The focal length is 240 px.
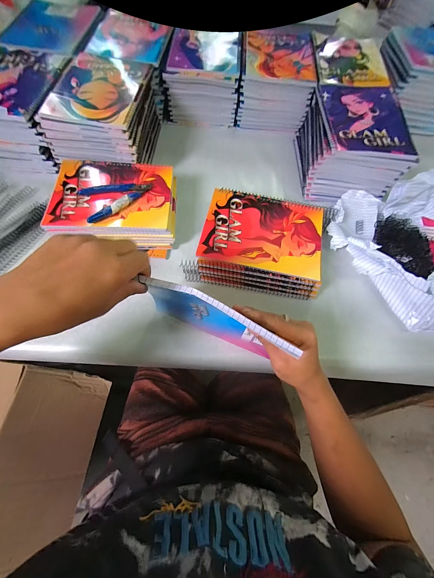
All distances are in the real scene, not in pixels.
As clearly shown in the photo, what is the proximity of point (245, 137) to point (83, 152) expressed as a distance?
0.372 m

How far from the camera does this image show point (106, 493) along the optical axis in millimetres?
364

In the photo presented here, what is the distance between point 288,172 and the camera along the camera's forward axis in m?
0.526

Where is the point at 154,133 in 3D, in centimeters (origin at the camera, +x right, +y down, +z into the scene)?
(-14.2, -35.3, 53.6)

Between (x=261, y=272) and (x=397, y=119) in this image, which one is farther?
(x=397, y=119)

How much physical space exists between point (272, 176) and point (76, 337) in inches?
19.53

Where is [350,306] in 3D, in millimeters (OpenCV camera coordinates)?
(229, 29, 406)

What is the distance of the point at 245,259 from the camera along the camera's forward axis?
373 mm

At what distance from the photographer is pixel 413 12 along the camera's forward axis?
0.733 metres

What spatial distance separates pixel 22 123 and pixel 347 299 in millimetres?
625

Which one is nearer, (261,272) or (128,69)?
(261,272)

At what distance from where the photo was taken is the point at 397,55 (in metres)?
0.559

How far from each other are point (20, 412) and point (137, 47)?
2.467ft

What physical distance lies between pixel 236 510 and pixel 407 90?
0.847 meters

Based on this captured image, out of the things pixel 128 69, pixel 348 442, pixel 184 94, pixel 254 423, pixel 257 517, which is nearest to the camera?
pixel 257 517

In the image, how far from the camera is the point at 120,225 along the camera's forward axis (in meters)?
0.381

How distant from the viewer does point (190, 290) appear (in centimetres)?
24.8

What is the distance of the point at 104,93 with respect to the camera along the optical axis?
0.423 meters

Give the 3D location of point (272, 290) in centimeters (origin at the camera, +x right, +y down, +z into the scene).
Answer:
(9.3, 0.2, 39.5)

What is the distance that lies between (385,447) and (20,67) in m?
1.660

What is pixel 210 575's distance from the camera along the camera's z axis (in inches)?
7.22

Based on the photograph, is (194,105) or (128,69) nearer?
(128,69)

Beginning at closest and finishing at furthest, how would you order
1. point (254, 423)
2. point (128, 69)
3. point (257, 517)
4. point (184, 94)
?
point (257, 517), point (254, 423), point (128, 69), point (184, 94)
